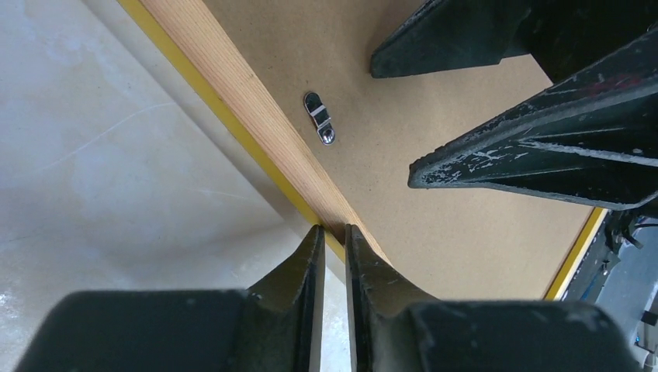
**Question:** If the end effector travels 2 centimetres straight along where it's pointed, does it stop short of the metal clip at 313,105? True or false?
**Answer:** True

**Question:** The gripper needs to line up with the metal clip at 313,105; what side-to-side move does that take? Roughly is fine. Reply in plain English.
**Answer:** It's 1 centimetre to the left.

